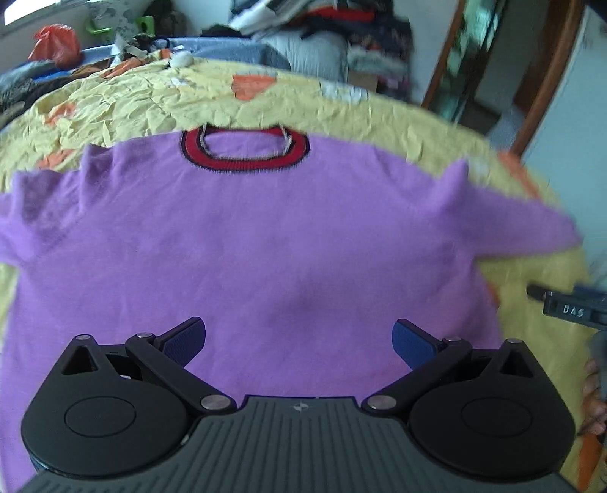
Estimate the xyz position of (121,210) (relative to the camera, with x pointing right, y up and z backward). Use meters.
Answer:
(-0.182, 0.044, -0.246)

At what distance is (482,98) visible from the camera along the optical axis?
266.6 cm

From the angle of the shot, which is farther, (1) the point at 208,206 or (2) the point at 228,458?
(1) the point at 208,206

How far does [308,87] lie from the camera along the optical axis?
0.505m

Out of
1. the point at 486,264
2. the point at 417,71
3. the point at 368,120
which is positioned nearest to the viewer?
the point at 486,264

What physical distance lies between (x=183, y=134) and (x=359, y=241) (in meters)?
0.269

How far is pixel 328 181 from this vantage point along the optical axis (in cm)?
31.2

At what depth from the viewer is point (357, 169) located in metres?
0.335

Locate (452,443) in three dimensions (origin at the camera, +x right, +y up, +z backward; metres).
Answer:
(0.031, -0.039, -0.042)

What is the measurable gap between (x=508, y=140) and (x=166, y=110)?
1570 millimetres

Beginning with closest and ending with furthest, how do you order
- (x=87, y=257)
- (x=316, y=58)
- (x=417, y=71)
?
1. (x=87, y=257)
2. (x=316, y=58)
3. (x=417, y=71)

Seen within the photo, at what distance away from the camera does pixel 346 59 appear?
149.5 centimetres

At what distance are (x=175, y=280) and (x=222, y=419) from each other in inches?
7.10

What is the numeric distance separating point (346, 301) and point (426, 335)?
0.115m

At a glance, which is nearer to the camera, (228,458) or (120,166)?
(228,458)

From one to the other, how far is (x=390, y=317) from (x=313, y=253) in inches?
3.42

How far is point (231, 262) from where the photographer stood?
0.754ft

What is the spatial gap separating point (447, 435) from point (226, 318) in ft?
0.585

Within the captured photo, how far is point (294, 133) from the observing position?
0.363m

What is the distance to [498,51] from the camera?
83.33 inches

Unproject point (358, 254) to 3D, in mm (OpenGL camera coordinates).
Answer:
(53, -1, -254)

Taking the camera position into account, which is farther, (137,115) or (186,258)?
(137,115)

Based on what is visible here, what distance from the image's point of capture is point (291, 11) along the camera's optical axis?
47.03 inches
